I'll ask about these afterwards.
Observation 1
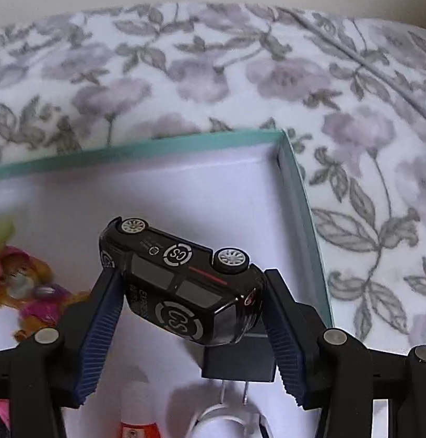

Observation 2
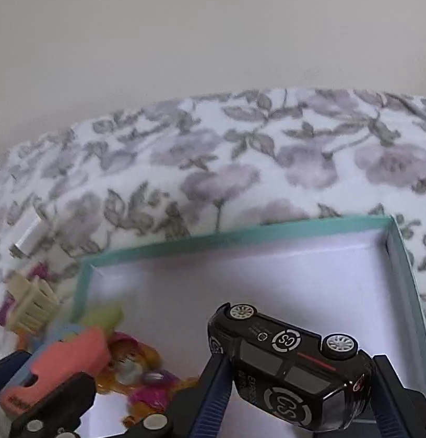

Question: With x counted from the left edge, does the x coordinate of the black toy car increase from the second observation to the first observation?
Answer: no

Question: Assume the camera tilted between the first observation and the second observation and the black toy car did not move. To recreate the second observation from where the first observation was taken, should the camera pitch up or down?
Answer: up

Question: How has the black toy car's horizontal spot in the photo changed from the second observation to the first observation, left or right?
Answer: left

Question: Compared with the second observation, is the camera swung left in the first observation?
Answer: no

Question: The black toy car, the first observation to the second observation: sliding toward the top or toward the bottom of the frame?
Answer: toward the bottom

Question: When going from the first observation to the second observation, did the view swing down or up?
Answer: up

